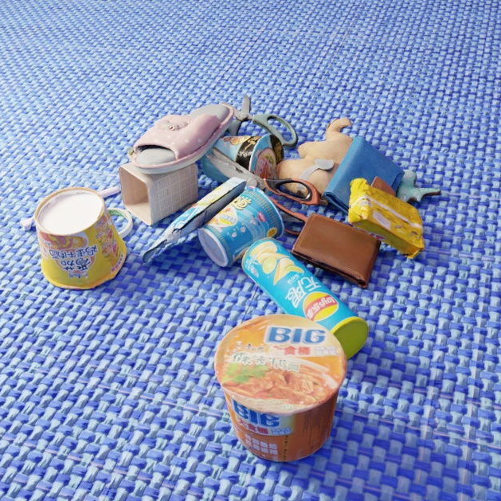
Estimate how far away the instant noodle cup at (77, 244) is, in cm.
113.8
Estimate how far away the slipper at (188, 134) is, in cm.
126.9
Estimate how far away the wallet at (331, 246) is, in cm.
110.8
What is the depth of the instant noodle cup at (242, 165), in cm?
129.1
